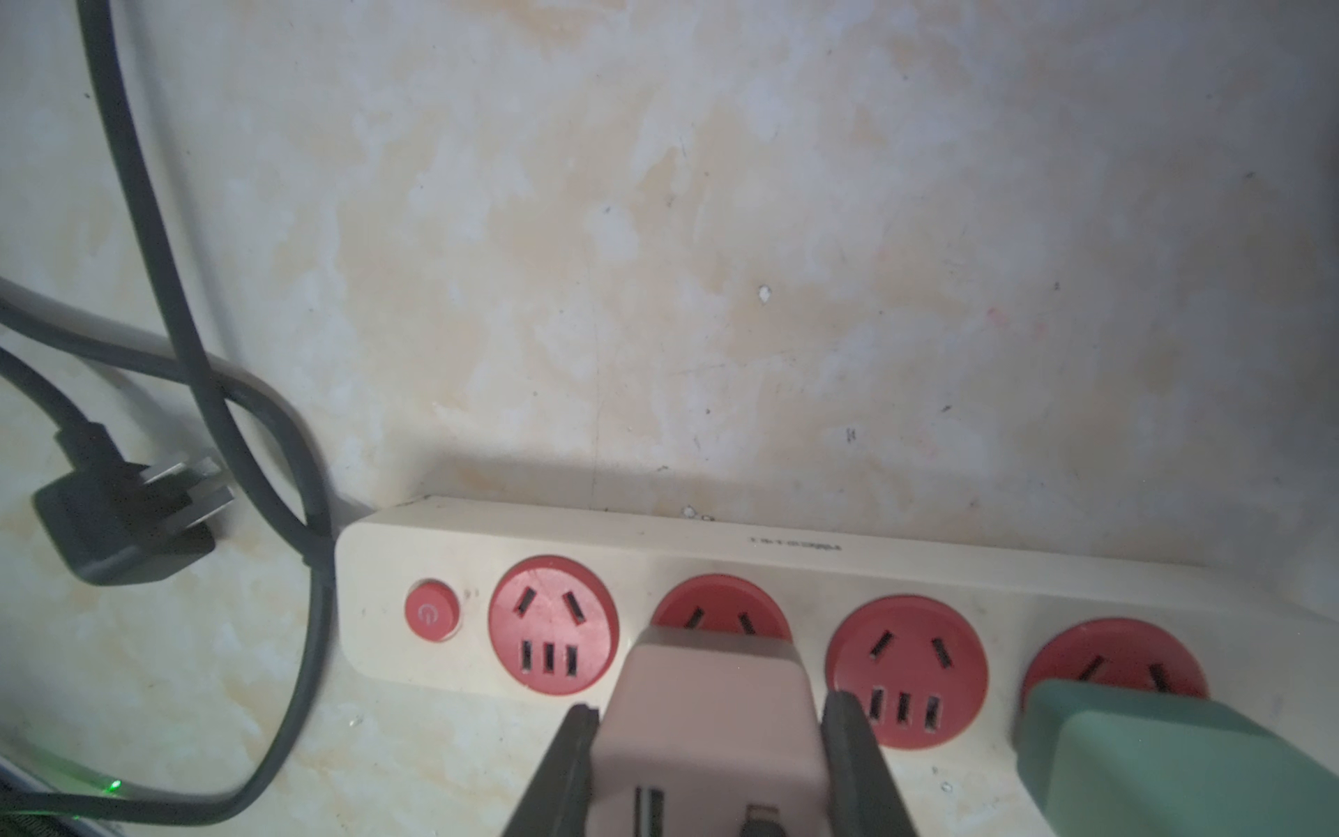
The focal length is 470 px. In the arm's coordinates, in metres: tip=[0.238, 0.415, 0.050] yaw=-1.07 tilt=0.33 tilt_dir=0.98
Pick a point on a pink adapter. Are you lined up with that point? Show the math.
Pink adapter: pixel (715, 682)
Where the gripper would land: (666, 713)
Offset right in the picture ~ 0.010 m
Offset up in the picture ~ 0.012 m
Picture right, in the arm's axes = (cos(yaw), sin(yaw)) = (cos(-1.07), sin(-1.07)) = (0.480, -0.877)
Picture up, in the arm's axes = (-sin(yaw), cos(yaw)) = (0.877, 0.480)
Move = offset right * picture right + offset up * picture up = 0.010 * (0.480, -0.877) + 0.012 * (0.877, 0.480) = (0.015, -0.003) m
Target = tip + move = (0.238, 0.415) + (0.015, -0.003) = (0.253, 0.412) m
Distance to move = sqrt(0.015**2 + (-0.003)**2) = 0.015 m
Lined up (within 0.02 m)? 0.015 < 0.02, so yes
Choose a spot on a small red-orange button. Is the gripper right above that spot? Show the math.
Small red-orange button: pixel (433, 613)
Where the gripper would land: (666, 713)
Offset right in the picture ~ -0.060 m
Offset up in the picture ~ 0.008 m
Picture right, in the arm's axes = (cos(yaw), sin(yaw)) = (cos(-1.07), sin(-1.07)) = (0.480, -0.877)
Picture up, in the arm's axes = (-sin(yaw), cos(yaw)) = (0.877, 0.480)
Move = offset right * picture right + offset up * picture up = -0.060 * (0.480, -0.877) + 0.008 * (0.877, 0.480) = (-0.022, 0.056) m
Target = tip + move = (0.238, 0.415) + (-0.022, 0.056) = (0.216, 0.471) m
Distance to move = sqrt((-0.022)**2 + 0.056**2) = 0.060 m
Lined up (within 0.02 m)? 0.060 >= 0.02, so no
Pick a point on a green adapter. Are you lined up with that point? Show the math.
Green adapter: pixel (1160, 754)
Where the gripper would land: (666, 713)
Offset right in the picture ~ 0.085 m
Offset up in the picture ~ 0.005 m (measured parallel to the ground, though from here the point appears below the landing spot)
Picture right, in the arm's axes = (cos(yaw), sin(yaw)) = (cos(-1.07), sin(-1.07)) = (0.480, -0.877)
Picture up, in the arm's axes = (-sin(yaw), cos(yaw)) = (0.877, 0.480)
Move = offset right * picture right + offset up * picture up = 0.085 * (0.480, -0.877) + 0.005 * (0.877, 0.480) = (0.045, -0.072) m
Target = tip + move = (0.238, 0.415) + (0.045, -0.072) = (0.283, 0.343) m
Distance to move = sqrt(0.045**2 + (-0.072)**2) = 0.085 m
Lined up (within 0.02 m)? 0.085 >= 0.02, so no
